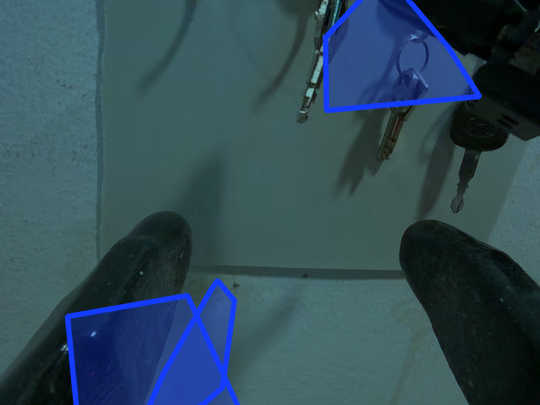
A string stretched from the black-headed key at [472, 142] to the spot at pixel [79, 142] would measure 0.25 metres.
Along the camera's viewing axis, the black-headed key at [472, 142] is 0.23 metres out.
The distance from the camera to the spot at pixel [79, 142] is 0.19 metres.
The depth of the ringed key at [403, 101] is 0.21 metres.
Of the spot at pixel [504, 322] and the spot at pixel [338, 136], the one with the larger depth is the spot at pixel [338, 136].
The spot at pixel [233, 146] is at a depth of 0.21 metres.
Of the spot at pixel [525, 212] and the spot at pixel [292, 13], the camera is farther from the spot at pixel [525, 212].
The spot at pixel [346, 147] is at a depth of 0.23 metres.
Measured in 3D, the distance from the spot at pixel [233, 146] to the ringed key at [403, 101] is 0.11 metres.
